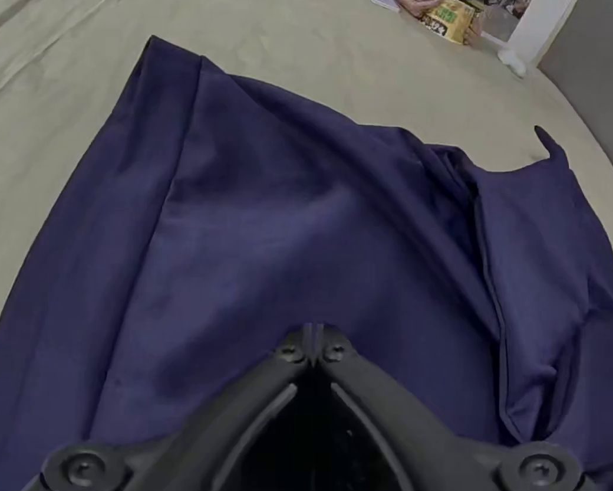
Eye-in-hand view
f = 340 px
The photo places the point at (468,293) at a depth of 228 millimeters.
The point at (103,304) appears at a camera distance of 170 millimeters.
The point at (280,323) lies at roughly 193 millimeters from the camera.
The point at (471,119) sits 419 millimeters from the camera.
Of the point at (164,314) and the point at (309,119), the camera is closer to the point at (164,314).
